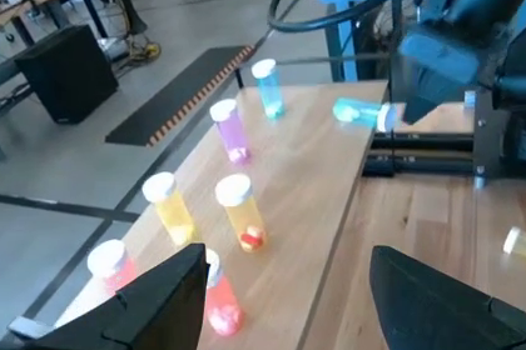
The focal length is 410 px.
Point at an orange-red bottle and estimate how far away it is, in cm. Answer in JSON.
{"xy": [221, 304], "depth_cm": 25.7}
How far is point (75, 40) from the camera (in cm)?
311.9
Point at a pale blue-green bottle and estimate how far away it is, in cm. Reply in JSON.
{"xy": [267, 88], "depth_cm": 46.2}
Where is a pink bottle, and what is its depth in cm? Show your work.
Location: (231, 131)
Edge pixels: (221, 100), (237, 163)
Span in the image = sqrt((237 - 221)^2 + (163 - 100)^2) = 65 px
Real span ≈ 6.7 cm
Distance = focal length * real span / span in the image = 410 * 6.7 / 65 = 42.3 cm
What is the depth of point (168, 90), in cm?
322.7
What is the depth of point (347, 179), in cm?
36.5
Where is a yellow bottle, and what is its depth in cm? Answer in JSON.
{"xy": [164, 206], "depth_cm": 32.9}
